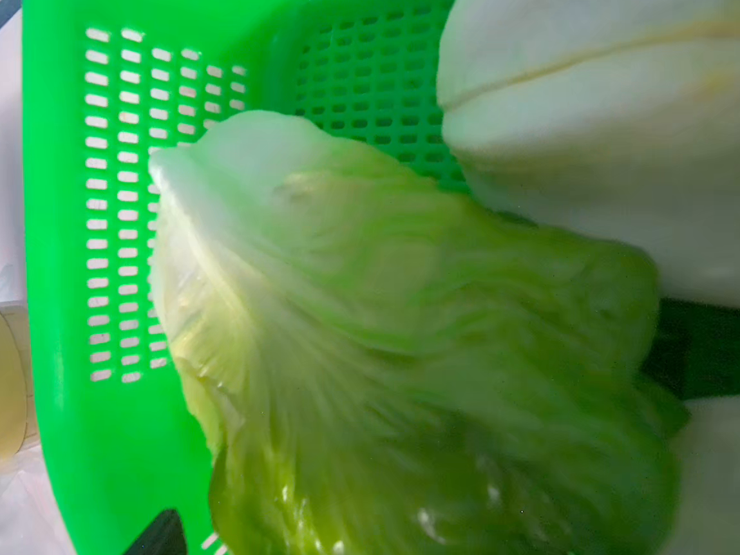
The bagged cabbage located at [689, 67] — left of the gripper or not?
nope
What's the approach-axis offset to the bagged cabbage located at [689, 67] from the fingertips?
roughly 0.010 m
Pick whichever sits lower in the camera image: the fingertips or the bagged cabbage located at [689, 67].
the fingertips
